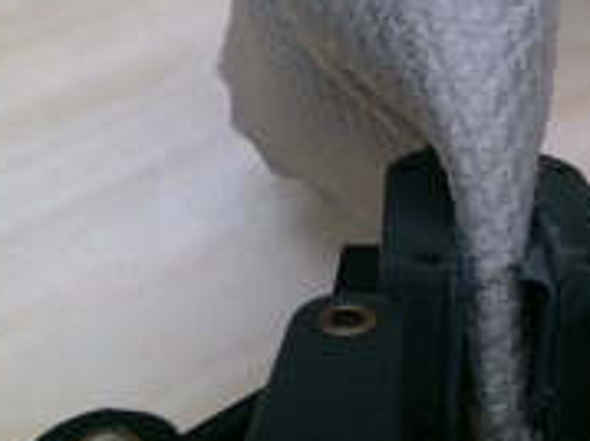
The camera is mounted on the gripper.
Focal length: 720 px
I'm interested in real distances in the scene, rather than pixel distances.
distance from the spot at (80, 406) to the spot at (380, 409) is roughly 15.2 cm
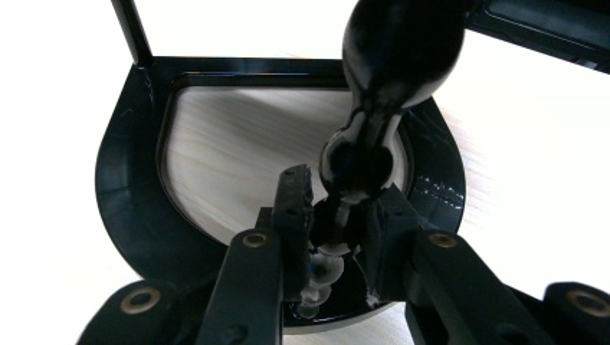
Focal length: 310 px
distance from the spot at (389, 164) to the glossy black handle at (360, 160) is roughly 0.8 cm
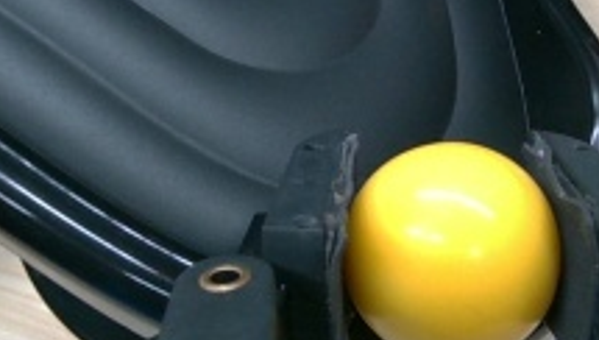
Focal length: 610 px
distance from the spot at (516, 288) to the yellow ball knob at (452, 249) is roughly 1.0 cm
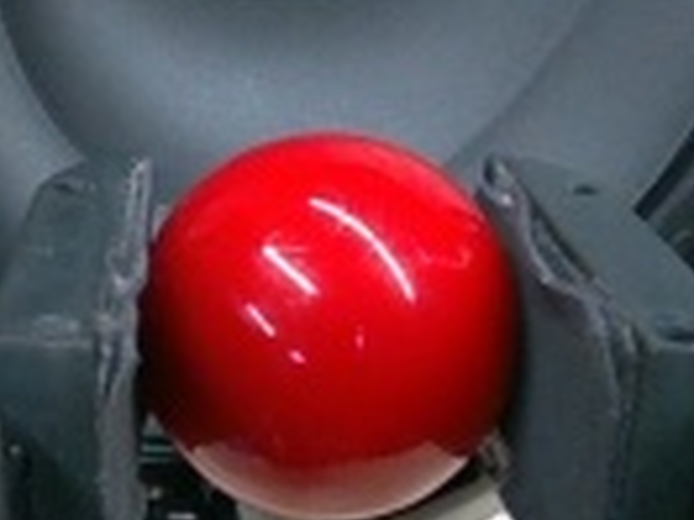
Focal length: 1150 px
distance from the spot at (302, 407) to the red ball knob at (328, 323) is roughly 0.6 cm
